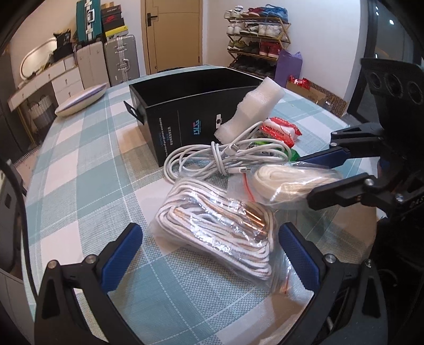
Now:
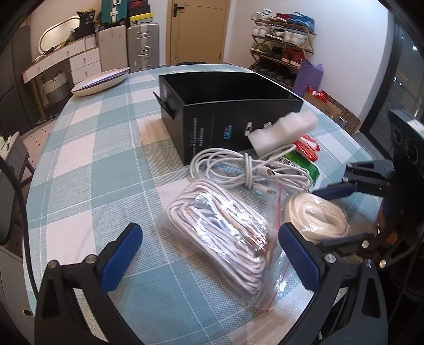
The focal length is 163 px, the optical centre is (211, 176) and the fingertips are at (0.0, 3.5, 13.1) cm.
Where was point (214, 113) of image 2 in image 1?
[178, 110]
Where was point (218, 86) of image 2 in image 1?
[183, 84]
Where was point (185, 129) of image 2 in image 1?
[152, 131]
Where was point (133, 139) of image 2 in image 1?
[112, 149]
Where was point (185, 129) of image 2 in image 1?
[152, 130]
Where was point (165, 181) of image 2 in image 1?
[142, 184]
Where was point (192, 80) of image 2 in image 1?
[158, 83]
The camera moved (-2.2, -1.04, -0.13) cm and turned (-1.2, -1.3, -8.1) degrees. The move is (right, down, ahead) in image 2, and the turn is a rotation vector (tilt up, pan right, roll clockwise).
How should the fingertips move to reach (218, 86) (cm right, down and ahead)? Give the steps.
Same point in image 1: (183, 84)
Lens distortion: too large to triangulate
Depth ≈ 24.2 cm
Right of the camera ≈ 1.2 cm
Down from the camera ≈ -15.1 cm
Offset = (right, down, depth) - fingertips = (1.2, -15.1, 24.2) - (0.0, 3.5, 13.1) = (1.2, -18.6, 11.1) cm
Between the fingers? no
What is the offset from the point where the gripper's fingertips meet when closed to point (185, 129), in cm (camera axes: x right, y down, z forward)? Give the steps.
Same point in image 1: (152, 131)
Lens distortion: too large to triangulate
Depth ≈ 14.6 cm
Right of the camera = (x - centre x) × depth / focal length = (185 - 211) × 14.6 / 163 = -2.3 cm
Down from the camera = (y - centre y) × depth / focal length = (129 - 176) × 14.6 / 163 = -4.2 cm
Offset = (right, down, depth) - fingertips = (-2.3, -4.2, 14.6) - (0.0, 3.5, 13.1) = (-2.3, -7.7, 1.5) cm
Between the fingers? no
